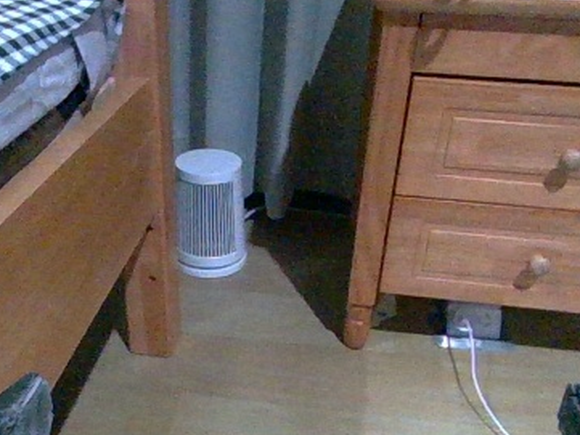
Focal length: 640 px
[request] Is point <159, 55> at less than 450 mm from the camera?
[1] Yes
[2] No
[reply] 2
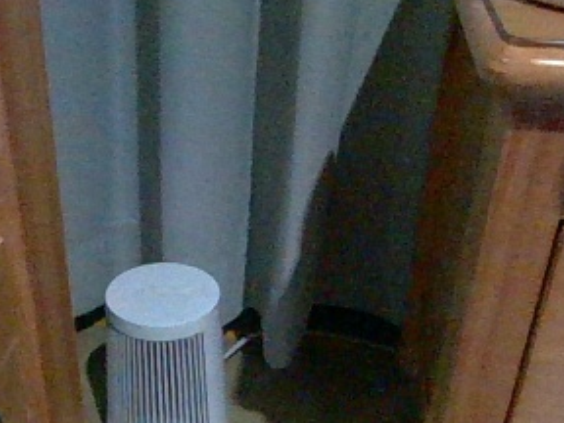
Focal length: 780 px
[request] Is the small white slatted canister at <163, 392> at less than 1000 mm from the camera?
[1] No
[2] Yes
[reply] 2
